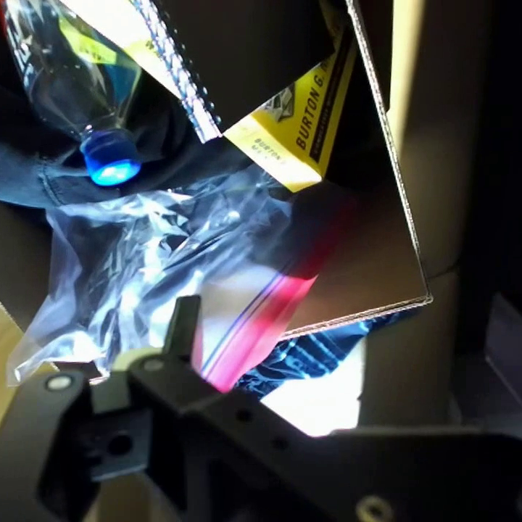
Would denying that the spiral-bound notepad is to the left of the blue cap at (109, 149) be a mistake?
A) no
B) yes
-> A) no
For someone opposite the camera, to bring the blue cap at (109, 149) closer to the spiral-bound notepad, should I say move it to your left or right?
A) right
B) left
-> B) left
